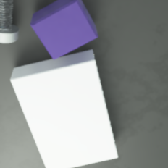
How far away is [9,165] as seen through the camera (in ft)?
1.047

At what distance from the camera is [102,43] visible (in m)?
0.256

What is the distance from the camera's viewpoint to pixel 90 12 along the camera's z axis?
24.1 centimetres

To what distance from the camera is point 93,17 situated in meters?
0.244

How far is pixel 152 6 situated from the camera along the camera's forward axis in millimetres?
242

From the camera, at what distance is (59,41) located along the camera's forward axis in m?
0.223

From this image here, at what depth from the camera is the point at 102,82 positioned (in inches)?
10.83

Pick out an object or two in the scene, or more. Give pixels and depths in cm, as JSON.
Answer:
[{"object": "bolt", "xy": [4, 3], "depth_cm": 21.8}, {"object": "box", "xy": [66, 110], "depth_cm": 26.2}, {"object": "block", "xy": [64, 25], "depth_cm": 21.7}]

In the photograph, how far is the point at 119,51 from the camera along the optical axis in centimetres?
26.0
